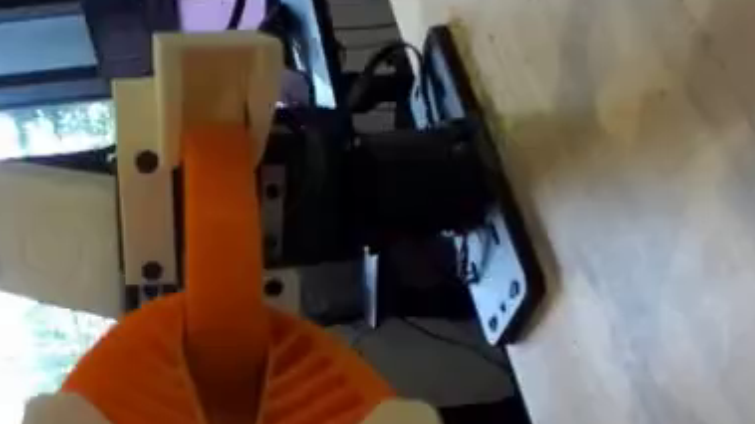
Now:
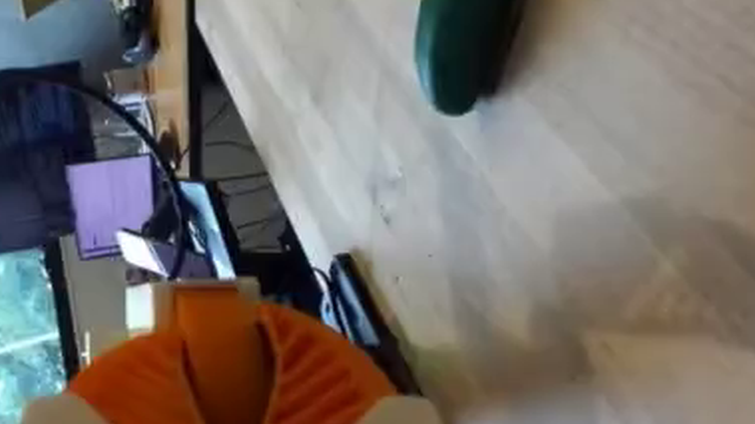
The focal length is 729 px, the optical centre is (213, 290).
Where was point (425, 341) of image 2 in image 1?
[513, 105]
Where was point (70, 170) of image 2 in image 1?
[183, 1]
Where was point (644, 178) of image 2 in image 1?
out of view
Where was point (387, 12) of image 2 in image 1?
out of view
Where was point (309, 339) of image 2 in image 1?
on the gripper
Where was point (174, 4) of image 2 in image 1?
out of view
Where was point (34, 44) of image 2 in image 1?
out of view
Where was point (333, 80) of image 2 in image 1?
out of view
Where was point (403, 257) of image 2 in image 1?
[502, 9]
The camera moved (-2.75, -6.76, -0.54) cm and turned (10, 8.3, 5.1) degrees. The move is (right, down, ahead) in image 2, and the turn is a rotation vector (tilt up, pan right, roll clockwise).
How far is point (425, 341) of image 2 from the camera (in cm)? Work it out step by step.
Same point in image 1: (513, 105)
Lens distortion: small
Corrected for the turn = (513, 105) rotated by (-10, -8.3, -5.1) degrees = (378, 222)
Disparity in y = 222 - 341 = -119 px
Pixels from centre = 222 - 290 = -68 px
Depth = (focal length * move down - pixels from centre * move ahead) / disparity = (729 * (-6.76) - (-68) * (-0.54)) / (-119) = (-4928.04 - 36.72) / (-119) = -4964.76 / (-119) = 41.7 cm
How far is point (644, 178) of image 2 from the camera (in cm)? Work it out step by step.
Same point in image 1: out of view, so can't triangulate
Depth by eye ≈ 23.5 cm
